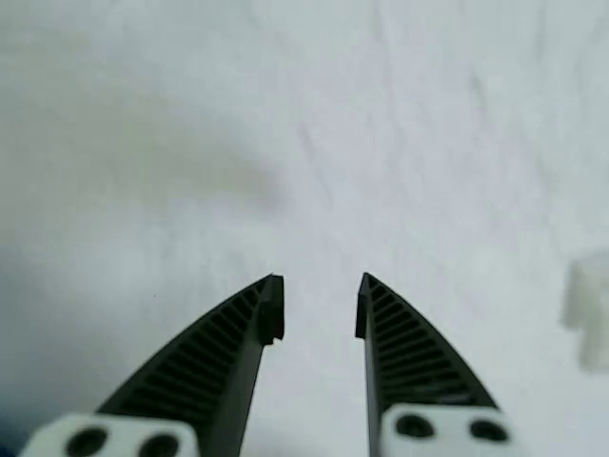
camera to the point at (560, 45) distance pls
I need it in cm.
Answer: 14 cm
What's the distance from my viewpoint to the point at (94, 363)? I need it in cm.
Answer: 18 cm
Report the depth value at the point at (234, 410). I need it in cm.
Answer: 9 cm
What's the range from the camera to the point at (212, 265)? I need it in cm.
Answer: 16 cm
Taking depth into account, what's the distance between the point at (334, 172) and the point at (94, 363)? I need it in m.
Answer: 0.12 m
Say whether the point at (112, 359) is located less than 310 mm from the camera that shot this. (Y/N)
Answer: Y
